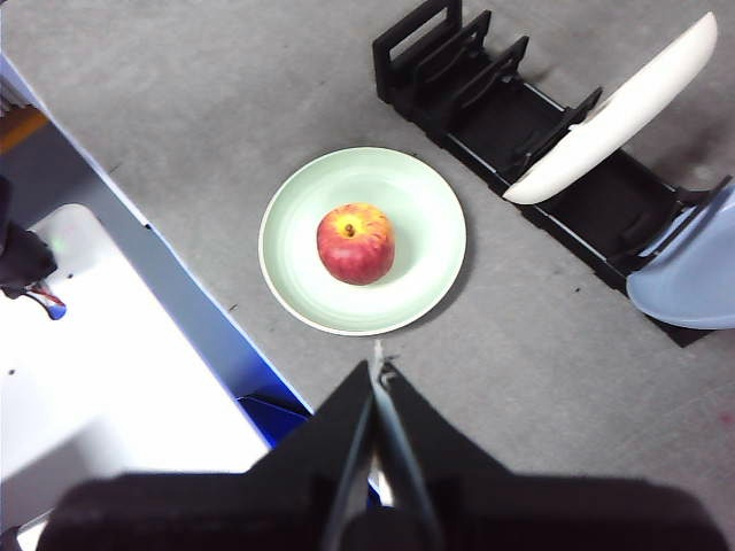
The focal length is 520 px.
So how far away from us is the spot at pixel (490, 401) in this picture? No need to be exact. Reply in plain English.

Somewhere near 46 centimeters.

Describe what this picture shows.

A gripper points toward an apple on a pale green plate on a grey surface, with a black rack holding a white dish and a blue dish nearby.

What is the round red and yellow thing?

It is an apple.

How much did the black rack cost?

Can't tell from the photo.

